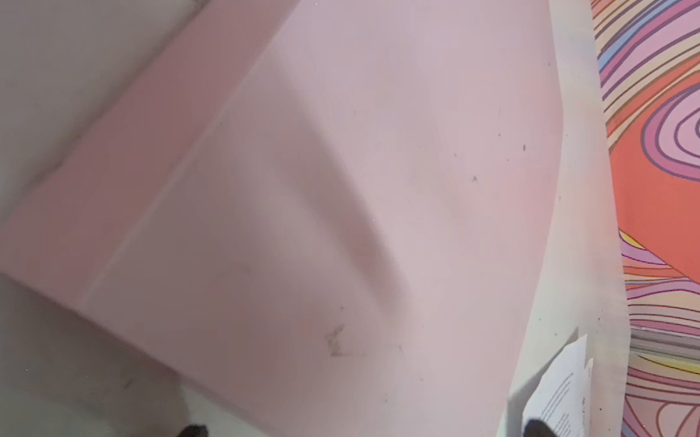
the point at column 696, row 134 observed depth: 0.54m
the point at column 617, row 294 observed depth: 0.66m
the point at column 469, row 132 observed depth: 0.18m
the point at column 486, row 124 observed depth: 0.19m
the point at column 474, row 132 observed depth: 0.18m
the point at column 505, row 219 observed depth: 0.23m
